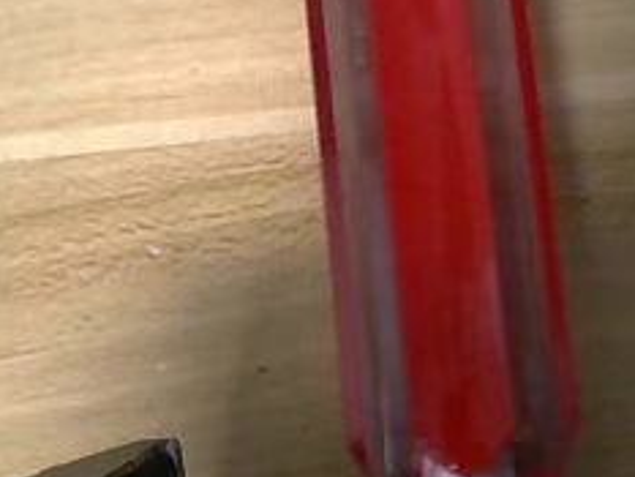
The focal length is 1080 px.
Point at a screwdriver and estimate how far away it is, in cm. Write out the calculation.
Pixel: (456, 361)
Endpoints: (349, 449), (577, 426)
Apparent size = sqrt((577 - 349)**2 + (449 - 426)**2) = 229 px
Actual size ~ 2.3 cm
Distance from the camera = focal length * actual size / apparent size = 1080 * 2.3 / 229 = 10.8 cm
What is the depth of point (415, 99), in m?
0.109
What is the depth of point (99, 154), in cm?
13.1
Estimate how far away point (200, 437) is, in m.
0.123
